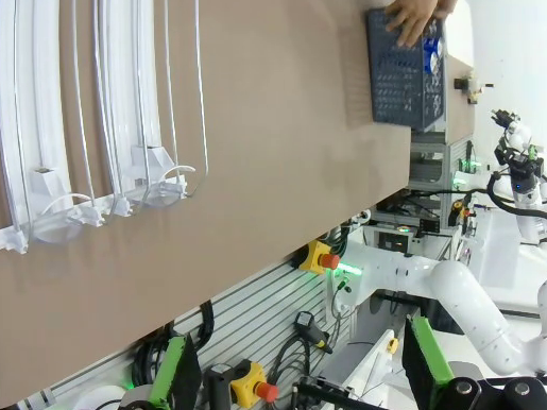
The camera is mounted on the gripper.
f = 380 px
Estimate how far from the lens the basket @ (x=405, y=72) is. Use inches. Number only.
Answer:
31.9
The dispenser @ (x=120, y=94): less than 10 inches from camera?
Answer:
No.
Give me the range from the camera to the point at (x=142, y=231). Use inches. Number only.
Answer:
16.6
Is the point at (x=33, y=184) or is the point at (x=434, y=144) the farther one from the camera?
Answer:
point at (x=434, y=144)
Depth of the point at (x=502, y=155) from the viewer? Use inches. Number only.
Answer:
37.6
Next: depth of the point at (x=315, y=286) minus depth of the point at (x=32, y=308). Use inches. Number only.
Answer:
28.9
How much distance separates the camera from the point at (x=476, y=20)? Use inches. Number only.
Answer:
149.2
